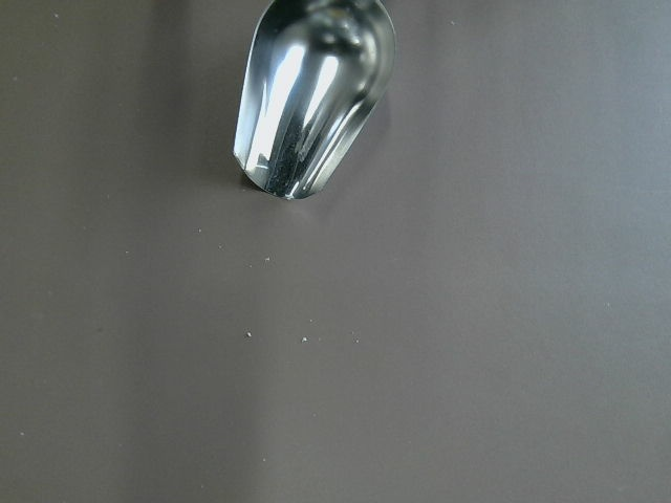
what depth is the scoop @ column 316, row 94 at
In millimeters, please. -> About 343 mm.
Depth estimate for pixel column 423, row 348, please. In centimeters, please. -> Roughly 34.9 cm from the viewpoint.
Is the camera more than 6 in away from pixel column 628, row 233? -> Yes.
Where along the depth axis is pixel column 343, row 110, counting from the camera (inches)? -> It's 13.5 in away.
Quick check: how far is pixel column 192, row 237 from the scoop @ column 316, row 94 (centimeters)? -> I get 13.6 cm.
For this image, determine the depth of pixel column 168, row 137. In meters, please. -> Pixel column 168, row 137 sits about 0.360 m away.
